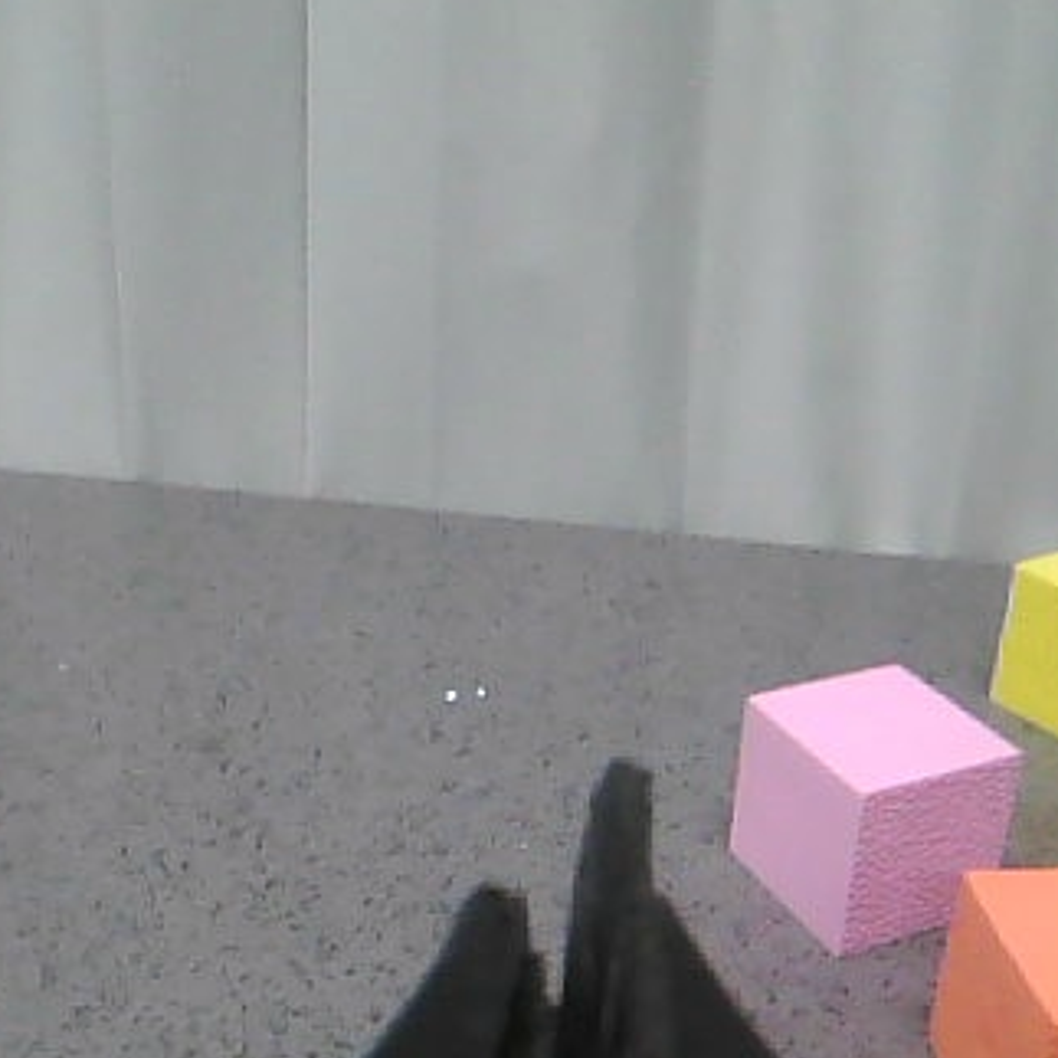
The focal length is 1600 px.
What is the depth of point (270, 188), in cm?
73.0
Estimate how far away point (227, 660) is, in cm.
63.4
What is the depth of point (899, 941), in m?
0.496
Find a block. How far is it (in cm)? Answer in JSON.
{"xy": [879, 791], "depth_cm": 46.2}
